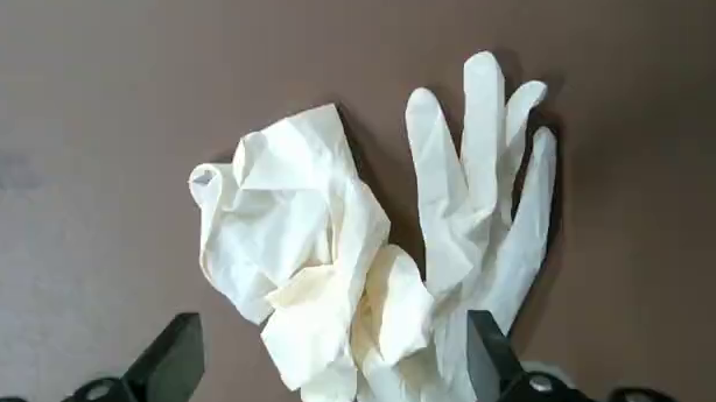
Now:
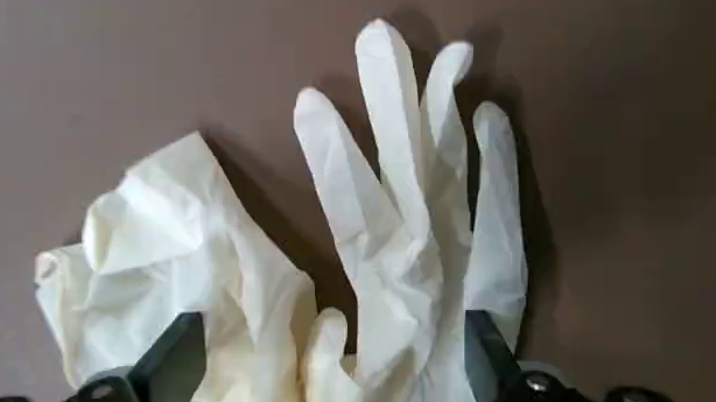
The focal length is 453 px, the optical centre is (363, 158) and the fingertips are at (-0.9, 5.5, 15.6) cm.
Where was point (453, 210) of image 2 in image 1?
[501, 197]
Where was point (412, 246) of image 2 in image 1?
[475, 215]
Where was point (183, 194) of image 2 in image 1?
[321, 145]
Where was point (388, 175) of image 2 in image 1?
[468, 162]
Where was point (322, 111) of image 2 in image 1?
[430, 106]
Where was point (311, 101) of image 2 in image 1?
[423, 98]
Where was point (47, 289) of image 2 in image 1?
[208, 190]
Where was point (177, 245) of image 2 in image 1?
[301, 180]
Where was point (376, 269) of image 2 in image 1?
[448, 225]
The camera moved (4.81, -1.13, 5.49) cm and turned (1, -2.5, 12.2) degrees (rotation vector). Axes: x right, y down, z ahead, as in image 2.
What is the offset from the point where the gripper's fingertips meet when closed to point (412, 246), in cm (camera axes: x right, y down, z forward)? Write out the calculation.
Match in image 1: (475, 215)
Lens distortion: small
Without the rotation = (475, 215) rotated by (-1, 2.5, -12.2) degrees = (507, 196)
Disparity in x = 507 − 412 = 95 px
Pixels from centre = 507 − 363 = 144 px
Depth = (focal length × move right − pixels from centre × move ahead) / disparity = (453 × 4.81 − 144 × 5.49) / 95 = (2178.93 − 790.56) / 95 = 1388.37 / 95 = 14.6 cm
Right of the camera = (x − centre x) × depth / focal length = (412 − 363) × 14.6 / 453 = 1.6 cm
Down from the camera = (y − centre y) × depth / focal length = (246 − 158) × 14.6 / 453 = 2.8 cm
Offset = (right, down, depth) − fingertips = (1.6, 2.8, 14.6) − (-0.9, 5.5, 15.6) = (2.5, -2.7, -1.0) cm
Would closing now pinch that exact spot? no
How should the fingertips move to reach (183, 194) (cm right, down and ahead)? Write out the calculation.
Match in image 1: (321, 145)
Lens distortion: small
Without the rotation = (321, 145) rotated by (-1, 2.5, -12.2) degrees = (340, 160)
Disparity in x = 340 − 183 = 157 px
Pixels from centre = 340 − 363 = -23 px
Depth = (focal length × move right − pixels from centre × move ahead) / disparity = (453 × 4.81 − (-23) × 5.49) / 157 = (2178.93 − (-126.27)) / 157 = 2305.2 / 157 = 14.7 cm
Right of the camera = (x − centre x) × depth / focal length = (183 − 363) × 14.7 / 453 = -5.8 cm
Down from the camera = (y − centre y) × depth / focal length = (194 − 158) × 14.7 / 453 = 1.2 cm
Offset = (right, down, depth) − fingertips = (-5.8, 1.2, 14.7) − (-0.9, 5.5, 15.6) = (-4.9, -4.3, -0.9) cm
Would closing now pinch that exact spot? no
